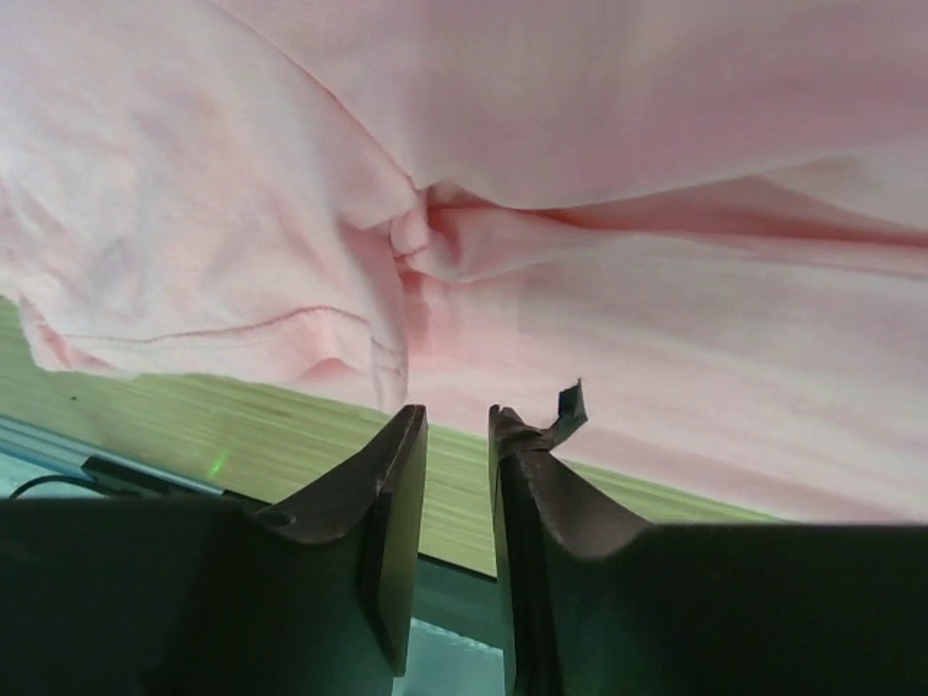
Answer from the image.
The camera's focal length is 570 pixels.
How big is the gap between the gripper tips and the salmon-pink soft cloth t-shirt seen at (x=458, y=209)?
53mm
